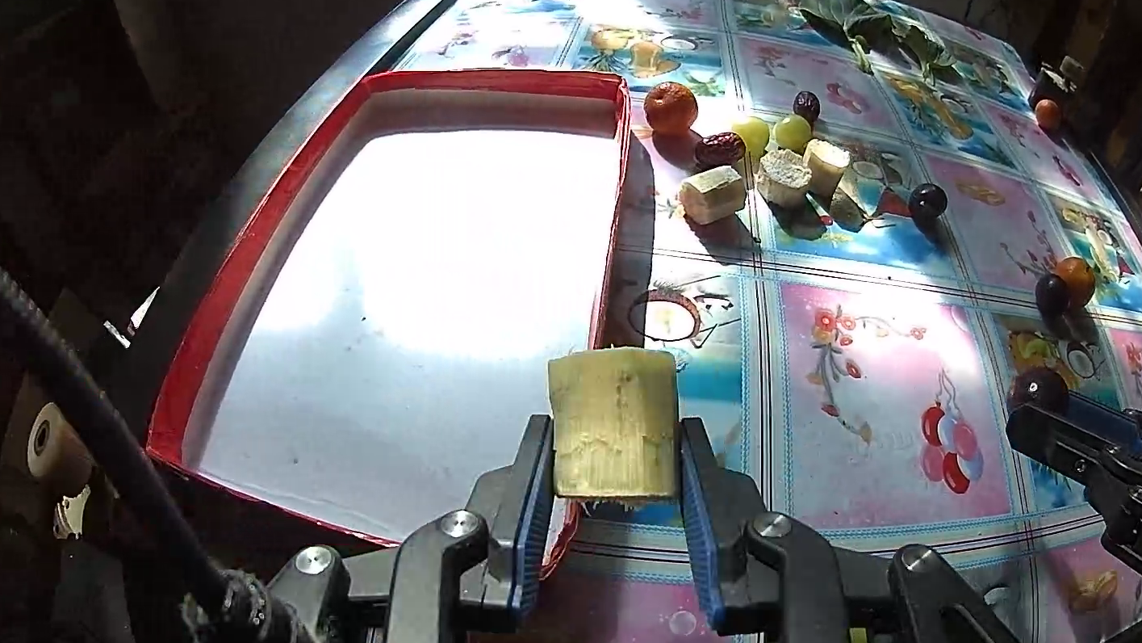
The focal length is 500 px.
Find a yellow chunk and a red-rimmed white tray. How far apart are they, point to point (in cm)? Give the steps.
Yellow chunk: at (614, 405), depth ≈ 10.8 cm
Red-rimmed white tray: at (368, 343), depth ≈ 21.7 cm
Difference in the image plane ≈ 11.8 cm
Depth difference = 21.7 − 10.8 = 10.9 cm
Distance = √(difference in the image plane² + depth difference²) = √(11.8² + 10.9²) = 16.1 cm
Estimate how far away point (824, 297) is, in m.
0.25
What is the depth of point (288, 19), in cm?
119.7
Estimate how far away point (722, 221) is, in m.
0.28
